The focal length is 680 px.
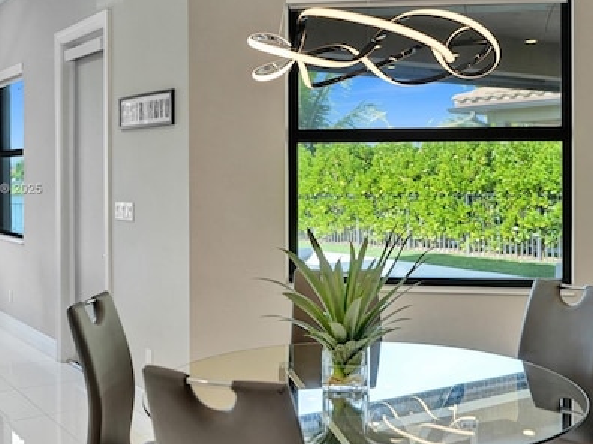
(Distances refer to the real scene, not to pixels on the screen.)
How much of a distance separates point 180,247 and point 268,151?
0.71 metres

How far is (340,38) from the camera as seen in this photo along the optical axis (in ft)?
11.3

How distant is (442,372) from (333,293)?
62cm

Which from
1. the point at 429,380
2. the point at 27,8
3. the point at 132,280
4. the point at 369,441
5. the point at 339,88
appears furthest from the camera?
the point at 27,8

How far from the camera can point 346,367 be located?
2.10 meters

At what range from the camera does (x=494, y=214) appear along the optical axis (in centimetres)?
331

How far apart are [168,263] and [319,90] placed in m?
1.25

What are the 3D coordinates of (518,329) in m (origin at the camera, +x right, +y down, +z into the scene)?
(1.07, 0.52, 3.26)

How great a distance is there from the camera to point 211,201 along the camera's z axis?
3546 mm

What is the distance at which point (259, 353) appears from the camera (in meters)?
2.72

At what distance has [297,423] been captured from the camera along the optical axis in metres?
1.40

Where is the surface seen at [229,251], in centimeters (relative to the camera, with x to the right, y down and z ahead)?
(-34, 15, 354)

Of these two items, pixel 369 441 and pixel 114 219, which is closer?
pixel 369 441

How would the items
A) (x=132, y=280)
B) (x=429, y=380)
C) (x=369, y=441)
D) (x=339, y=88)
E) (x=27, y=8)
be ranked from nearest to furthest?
1. (x=369, y=441)
2. (x=429, y=380)
3. (x=339, y=88)
4. (x=132, y=280)
5. (x=27, y=8)

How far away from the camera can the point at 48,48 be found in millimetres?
5173

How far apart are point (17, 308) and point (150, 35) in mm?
3178

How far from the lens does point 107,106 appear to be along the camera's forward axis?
427 cm

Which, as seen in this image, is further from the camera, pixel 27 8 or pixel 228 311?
pixel 27 8

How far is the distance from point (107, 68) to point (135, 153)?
62cm

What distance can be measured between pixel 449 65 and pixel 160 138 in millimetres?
1968

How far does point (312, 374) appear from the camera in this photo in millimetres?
2423

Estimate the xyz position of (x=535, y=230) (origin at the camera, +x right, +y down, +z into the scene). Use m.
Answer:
(1.16, 0.04, 3.28)

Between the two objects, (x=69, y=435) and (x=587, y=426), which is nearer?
(x=587, y=426)
